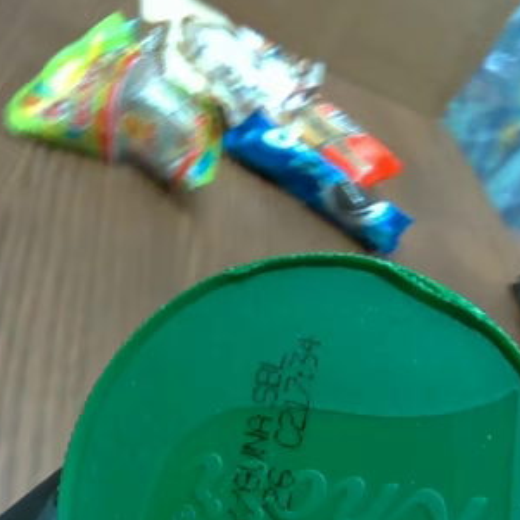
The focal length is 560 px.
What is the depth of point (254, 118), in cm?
53.4
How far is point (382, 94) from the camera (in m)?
0.872
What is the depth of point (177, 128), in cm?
42.8
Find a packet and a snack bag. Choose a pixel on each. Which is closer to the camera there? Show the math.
Packet: at (265, 145), depth ≈ 51.9 cm
Snack bag: at (101, 107), depth ≈ 41.8 cm
Depths: 41.8 < 51.9
Answer: snack bag
